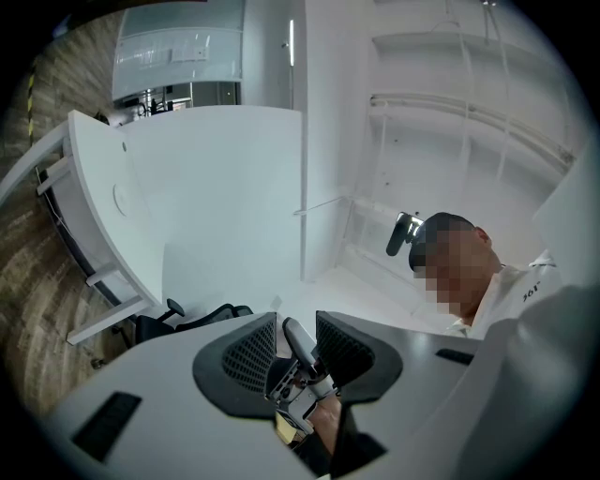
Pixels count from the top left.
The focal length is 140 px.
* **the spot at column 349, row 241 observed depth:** 2.6 meters
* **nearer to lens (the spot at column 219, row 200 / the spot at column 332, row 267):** the spot at column 219, row 200
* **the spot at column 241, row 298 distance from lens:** 1.6 meters
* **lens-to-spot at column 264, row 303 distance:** 2.0 meters
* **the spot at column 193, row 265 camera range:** 1.1 meters
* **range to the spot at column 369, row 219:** 2.2 meters
